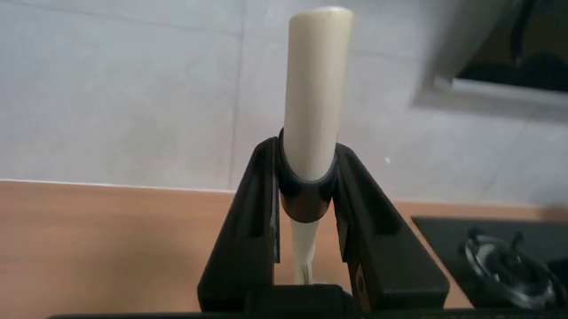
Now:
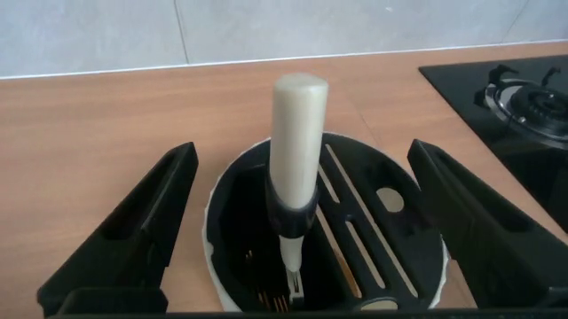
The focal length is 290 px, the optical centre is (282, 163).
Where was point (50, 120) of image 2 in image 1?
[119, 225]
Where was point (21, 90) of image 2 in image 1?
[100, 196]
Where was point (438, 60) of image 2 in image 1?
[427, 211]
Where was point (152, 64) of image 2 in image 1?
[200, 186]
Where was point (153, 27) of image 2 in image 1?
[209, 162]
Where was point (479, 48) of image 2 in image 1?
[460, 204]
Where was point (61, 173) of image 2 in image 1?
[123, 275]
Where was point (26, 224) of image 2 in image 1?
out of view
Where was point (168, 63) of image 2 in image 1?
[212, 187]
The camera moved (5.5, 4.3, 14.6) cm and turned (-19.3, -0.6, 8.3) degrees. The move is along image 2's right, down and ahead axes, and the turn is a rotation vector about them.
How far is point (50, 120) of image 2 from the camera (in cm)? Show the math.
Match in image 1: (119, 225)
Lens distortion: small
Without the rotation = (119, 225) rotated by (19.3, 0.6, -8.3) degrees = (131, 148)
Parallax in x = 131 - 50 = 81 px
Pixels from centre = 131 - 282 = -151 px
Depth = (focal length * move right - pixels from centre * move ahead) / parallax = (290 * 5.5 - (-151) * 14.6) / 81 = (1595 - (-2204.6)) / 81 = 3799.6 / 81 = 46.9 cm
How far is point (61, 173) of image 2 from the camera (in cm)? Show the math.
Match in image 1: (123, 275)
Lens distortion: small
Without the rotation = (123, 275) rotated by (19.3, 0.6, -8.3) degrees = (149, 192)
Parallax in x = 149 - 61 = 88 px
Pixels from centre = 149 - 282 = -133 px
Depth = (focal length * move right - pixels from centre * move ahead) / parallax = (290 * 5.5 - (-133) * 14.6) / 88 = (1595 - (-1941.8)) / 88 = 3536.8 / 88 = 40.2 cm
